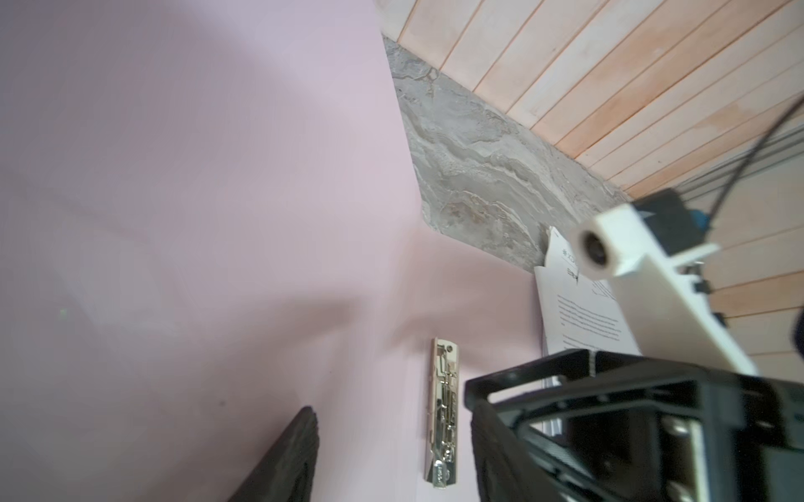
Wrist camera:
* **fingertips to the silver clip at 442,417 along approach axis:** 3 in
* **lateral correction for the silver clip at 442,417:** right
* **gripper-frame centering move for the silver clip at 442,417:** right: 2 in, then down: 5 in
